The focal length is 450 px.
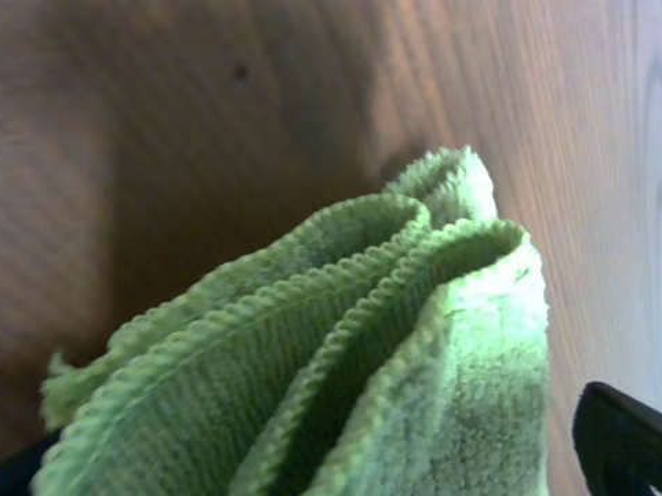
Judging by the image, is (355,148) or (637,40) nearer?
(355,148)

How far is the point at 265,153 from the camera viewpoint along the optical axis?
10.6 centimetres

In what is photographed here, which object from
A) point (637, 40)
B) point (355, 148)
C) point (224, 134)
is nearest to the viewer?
point (224, 134)

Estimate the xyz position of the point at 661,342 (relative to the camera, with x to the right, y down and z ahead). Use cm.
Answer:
(31.2, 8.9, 40.0)

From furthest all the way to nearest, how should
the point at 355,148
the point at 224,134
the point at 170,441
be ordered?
the point at 355,148, the point at 224,134, the point at 170,441

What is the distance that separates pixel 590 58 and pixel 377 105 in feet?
0.475

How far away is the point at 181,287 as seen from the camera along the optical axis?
100 millimetres

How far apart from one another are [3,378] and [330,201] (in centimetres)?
7.8

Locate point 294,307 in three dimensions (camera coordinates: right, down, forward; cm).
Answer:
(-0.7, 1.2, 8.8)

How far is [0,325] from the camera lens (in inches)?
3.17

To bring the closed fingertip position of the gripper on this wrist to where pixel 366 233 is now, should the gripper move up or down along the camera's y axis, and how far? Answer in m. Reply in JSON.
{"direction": "up", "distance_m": 0.037}

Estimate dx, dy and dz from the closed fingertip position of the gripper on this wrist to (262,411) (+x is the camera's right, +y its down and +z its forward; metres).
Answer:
(-0.018, -0.003, -0.011)

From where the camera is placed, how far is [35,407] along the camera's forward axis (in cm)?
8.6

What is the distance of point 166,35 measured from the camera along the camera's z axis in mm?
88

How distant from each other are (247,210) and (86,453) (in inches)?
2.23

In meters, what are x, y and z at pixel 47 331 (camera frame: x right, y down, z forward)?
(-0.052, 0.015, 0.085)

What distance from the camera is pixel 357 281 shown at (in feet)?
0.307

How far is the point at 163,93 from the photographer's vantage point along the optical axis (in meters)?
0.090

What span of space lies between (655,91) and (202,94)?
0.300 m

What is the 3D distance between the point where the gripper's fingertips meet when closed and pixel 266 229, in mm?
46

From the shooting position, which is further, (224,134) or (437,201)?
(437,201)

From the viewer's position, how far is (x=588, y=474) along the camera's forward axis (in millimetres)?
87

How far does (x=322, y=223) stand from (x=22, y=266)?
5.8 cm

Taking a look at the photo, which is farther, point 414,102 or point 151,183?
point 414,102

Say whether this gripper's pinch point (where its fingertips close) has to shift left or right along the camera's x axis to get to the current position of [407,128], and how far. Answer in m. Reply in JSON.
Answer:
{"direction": "right", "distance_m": 0.018}

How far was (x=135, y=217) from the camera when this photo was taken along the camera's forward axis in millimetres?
91
